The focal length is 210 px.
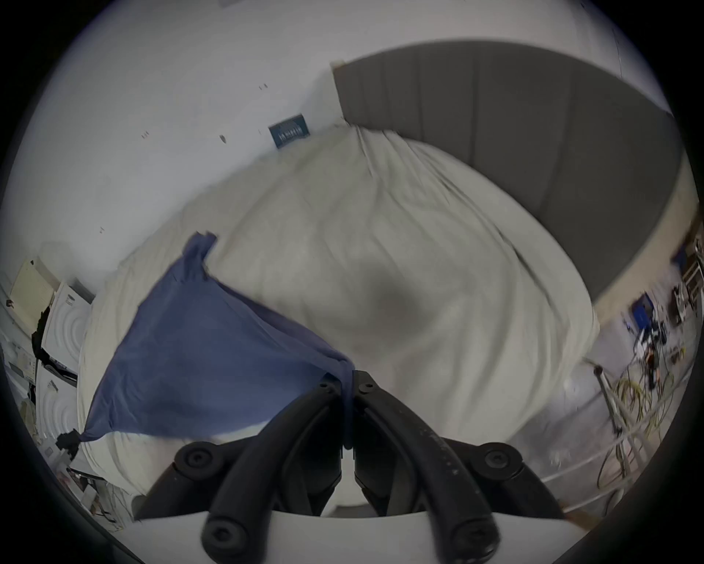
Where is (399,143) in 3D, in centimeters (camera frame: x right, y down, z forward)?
(11.9, -34.6, 43.7)

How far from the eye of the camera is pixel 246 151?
32.04 inches

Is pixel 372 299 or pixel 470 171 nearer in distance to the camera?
pixel 372 299

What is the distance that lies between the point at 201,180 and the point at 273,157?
1.456 feet

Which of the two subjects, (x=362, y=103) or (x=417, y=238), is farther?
(x=362, y=103)

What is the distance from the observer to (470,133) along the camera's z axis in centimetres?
27.3

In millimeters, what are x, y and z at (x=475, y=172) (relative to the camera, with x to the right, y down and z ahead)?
(229, -205, 307)

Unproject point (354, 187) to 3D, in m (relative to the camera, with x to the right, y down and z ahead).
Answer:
(0.005, -0.199, 0.404)

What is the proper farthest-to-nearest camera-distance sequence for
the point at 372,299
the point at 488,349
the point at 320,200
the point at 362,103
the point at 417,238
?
the point at 362,103, the point at 320,200, the point at 417,238, the point at 372,299, the point at 488,349

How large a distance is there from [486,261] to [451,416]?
0.204 m

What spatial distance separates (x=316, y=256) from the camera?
32.7cm

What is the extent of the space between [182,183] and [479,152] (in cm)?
122.5

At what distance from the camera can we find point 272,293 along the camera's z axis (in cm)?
30.7

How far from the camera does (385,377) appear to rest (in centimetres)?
20.9

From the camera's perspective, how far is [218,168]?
2.634ft

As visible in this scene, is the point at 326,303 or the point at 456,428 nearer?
the point at 456,428

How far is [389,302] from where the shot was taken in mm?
260

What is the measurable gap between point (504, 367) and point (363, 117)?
831 mm

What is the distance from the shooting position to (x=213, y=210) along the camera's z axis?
0.562 meters

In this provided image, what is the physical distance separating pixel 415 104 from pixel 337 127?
546 mm

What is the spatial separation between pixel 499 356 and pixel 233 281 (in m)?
0.422

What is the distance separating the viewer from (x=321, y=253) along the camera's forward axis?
1.073 ft

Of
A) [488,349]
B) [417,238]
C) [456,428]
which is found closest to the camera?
[456,428]
